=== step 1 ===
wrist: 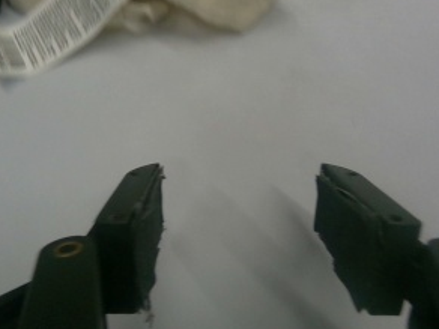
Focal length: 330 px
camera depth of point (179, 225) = 0.117m.
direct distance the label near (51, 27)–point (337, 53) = 0.144m.
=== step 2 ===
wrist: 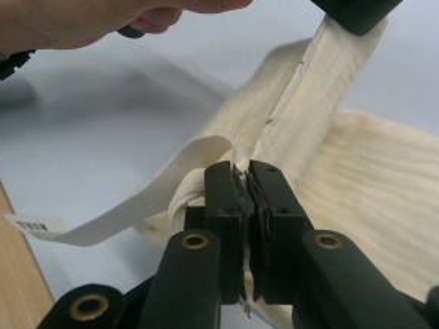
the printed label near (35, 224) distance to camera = 0.175m.
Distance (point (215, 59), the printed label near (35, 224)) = 0.181m.
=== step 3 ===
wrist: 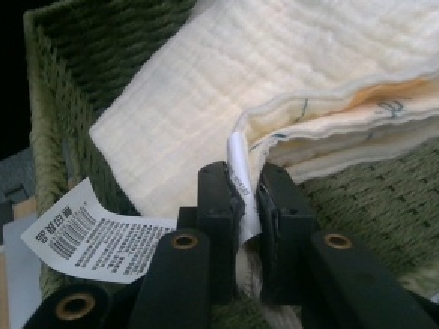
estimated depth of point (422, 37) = 0.114m.
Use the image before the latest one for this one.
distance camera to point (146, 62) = 0.272m.
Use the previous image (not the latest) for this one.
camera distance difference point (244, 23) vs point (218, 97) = 0.064m.
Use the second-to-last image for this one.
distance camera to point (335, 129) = 0.208m.
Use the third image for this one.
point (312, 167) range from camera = 0.138m.
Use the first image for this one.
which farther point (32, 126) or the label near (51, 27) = The label near (51, 27).
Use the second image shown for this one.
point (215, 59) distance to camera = 0.269m.
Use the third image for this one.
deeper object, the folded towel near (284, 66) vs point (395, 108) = The folded towel near (284, 66).
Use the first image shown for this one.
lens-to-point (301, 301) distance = 0.104m.
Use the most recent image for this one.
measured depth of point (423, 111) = 0.115m.
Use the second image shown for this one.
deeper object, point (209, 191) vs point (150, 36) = Point (150, 36).
